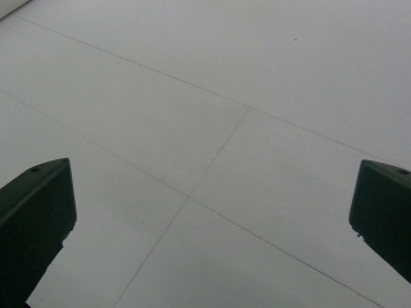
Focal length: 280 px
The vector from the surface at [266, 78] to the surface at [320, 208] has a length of 12.2 centimeters.
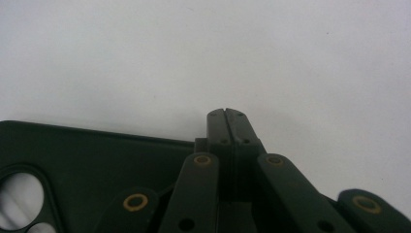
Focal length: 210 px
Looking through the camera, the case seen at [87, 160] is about 11.8 centimeters away.
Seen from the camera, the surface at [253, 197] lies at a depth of 7.5 centimeters.
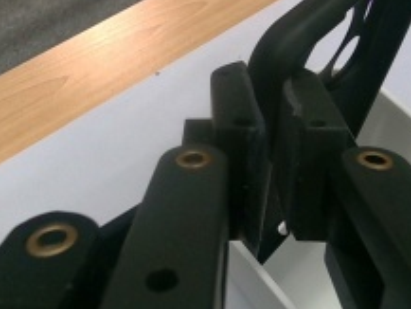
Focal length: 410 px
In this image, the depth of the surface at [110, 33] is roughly 37.0 centimeters.
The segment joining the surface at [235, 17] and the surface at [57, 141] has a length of 18.9 centimeters.
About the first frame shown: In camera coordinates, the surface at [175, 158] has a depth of 21.3 centimeters.
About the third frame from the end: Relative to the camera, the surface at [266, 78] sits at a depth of 25.1 centimeters.
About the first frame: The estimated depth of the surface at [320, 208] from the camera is 18.7 centimeters.
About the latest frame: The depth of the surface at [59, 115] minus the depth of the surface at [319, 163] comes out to 24.6 centimeters.
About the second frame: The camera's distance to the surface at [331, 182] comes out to 12.4 centimeters.
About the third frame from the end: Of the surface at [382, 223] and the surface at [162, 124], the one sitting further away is the surface at [162, 124].
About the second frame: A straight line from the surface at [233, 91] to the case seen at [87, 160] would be 9.5 centimeters long.
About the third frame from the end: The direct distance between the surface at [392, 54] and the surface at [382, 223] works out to 23.7 centimeters.
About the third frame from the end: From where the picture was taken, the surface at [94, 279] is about 16.9 centimeters away.
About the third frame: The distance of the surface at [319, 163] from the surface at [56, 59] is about 32.5 centimeters.
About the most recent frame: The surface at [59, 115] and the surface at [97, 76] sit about 4.5 centimeters from each other.
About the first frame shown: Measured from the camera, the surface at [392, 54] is 25.8 centimeters away.
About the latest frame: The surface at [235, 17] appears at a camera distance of 36.9 centimeters.
